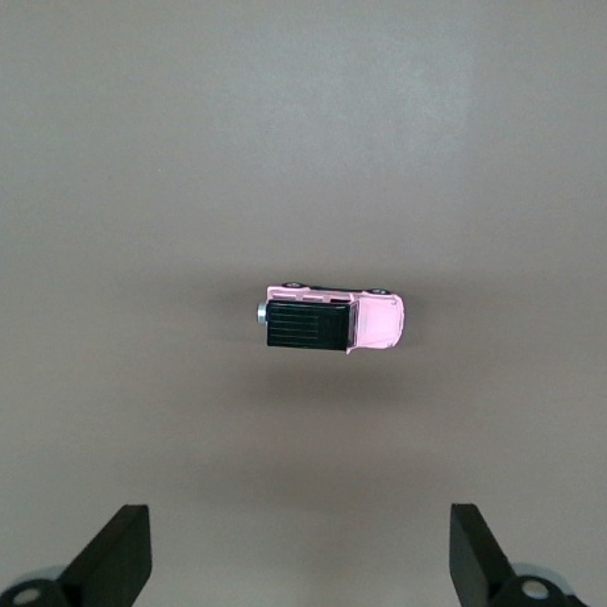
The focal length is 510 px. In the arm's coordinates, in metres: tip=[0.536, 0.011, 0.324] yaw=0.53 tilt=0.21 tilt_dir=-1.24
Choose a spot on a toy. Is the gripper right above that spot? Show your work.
Toy: pixel (304, 316)
Spot straight below the gripper: (333, 304)
Offset right in the picture ~ -0.024 m
Offset up in the picture ~ -0.009 m
Picture right, in the arm's axes = (cos(yaw), sin(yaw)) = (cos(0.53), sin(0.53)) = (0.863, 0.506)
Picture up, in the arm's axes = (-sin(yaw), cos(yaw)) = (-0.506, 0.863)
Move = offset right * picture right + offset up * picture up = -0.024 * (0.863, 0.506) + (-0.009) * (-0.506, 0.863) = (-0.016, -0.020) m
Goal = tip + move = (0.536, 0.011) + (-0.016, -0.020) = (0.520, -0.009) m
Length of the move = sqrt((-0.016)**2 + (-0.020)**2) = 0.026 m
Lined up (within 0.02 m)? 0.026 >= 0.02, so no
